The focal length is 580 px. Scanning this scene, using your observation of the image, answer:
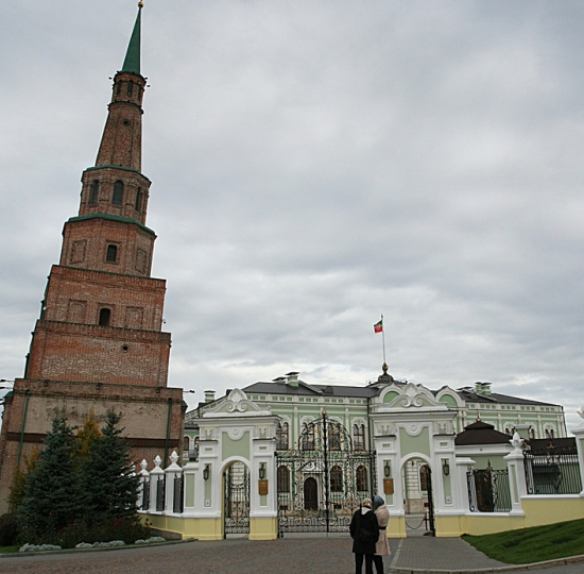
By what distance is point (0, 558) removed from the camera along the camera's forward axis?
683 inches

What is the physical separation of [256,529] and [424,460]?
5.99 m

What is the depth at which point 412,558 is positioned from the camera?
13.1 m

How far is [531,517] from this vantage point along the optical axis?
15.3 metres

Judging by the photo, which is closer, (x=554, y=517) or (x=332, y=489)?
(x=554, y=517)

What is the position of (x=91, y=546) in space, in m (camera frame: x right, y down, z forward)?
(-6.26, 8.13, 18.37)

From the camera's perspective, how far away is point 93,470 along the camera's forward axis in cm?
2160

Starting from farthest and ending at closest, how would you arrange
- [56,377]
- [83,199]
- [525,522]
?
1. [83,199]
2. [56,377]
3. [525,522]

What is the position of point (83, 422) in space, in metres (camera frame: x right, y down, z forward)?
(-11.08, 7.19, 31.10)

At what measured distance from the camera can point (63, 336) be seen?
3265 cm

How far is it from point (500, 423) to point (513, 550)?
41968 mm

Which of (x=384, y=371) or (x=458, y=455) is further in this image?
(x=384, y=371)

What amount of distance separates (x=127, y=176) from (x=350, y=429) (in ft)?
84.5

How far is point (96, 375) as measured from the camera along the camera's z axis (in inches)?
1288

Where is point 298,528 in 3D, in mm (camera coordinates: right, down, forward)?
(285, 9915, 23952)

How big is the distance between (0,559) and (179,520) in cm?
570

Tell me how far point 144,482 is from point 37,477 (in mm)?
5311

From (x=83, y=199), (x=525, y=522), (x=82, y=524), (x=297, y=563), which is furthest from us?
(x=83, y=199)

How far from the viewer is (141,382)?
3359cm

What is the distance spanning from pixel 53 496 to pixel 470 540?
14.1 meters

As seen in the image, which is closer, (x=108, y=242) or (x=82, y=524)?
(x=82, y=524)

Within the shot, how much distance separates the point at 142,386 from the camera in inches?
1304

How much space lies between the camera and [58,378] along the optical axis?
1249 inches
